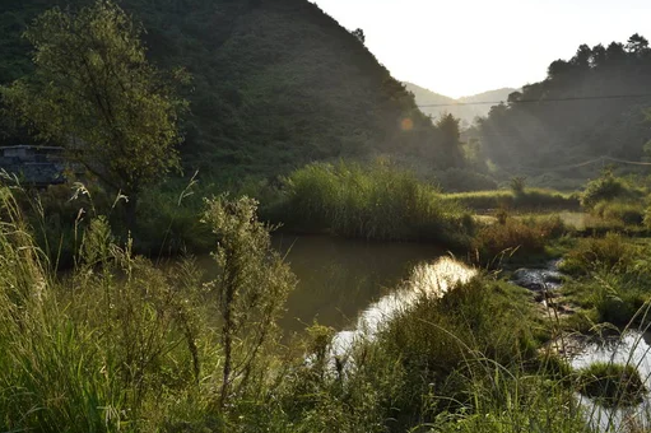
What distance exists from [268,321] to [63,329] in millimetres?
1115

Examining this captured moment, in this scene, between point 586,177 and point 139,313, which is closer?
point 139,313

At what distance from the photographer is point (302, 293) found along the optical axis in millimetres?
7999

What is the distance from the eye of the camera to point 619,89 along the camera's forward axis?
5494 centimetres

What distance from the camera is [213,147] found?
26.2m

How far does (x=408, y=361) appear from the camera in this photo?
14.9 ft

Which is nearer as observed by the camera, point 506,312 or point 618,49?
point 506,312

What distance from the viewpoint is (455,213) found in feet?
41.0

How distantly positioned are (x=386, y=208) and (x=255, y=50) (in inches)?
1295

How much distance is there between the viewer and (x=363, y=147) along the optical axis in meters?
29.5

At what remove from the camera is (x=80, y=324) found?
2531 millimetres

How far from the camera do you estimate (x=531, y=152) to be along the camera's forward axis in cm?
5957

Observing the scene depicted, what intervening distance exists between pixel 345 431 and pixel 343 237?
9.58 metres

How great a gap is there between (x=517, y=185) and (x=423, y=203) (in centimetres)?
1288

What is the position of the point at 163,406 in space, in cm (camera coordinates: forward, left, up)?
(260, 83, -97)

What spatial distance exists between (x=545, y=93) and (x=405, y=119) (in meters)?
34.3

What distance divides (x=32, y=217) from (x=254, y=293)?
8.34 m

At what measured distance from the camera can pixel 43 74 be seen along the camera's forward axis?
32.4 ft

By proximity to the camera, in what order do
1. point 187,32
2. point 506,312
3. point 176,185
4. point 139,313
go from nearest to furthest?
point 139,313 < point 506,312 < point 176,185 < point 187,32

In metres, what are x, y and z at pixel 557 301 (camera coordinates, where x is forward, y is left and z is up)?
(7.11, -3.32, -1.21)

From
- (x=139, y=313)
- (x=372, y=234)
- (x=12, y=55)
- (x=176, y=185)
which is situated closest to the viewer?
(x=139, y=313)

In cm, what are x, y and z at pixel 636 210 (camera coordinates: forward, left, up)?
(1523, -955, 18)
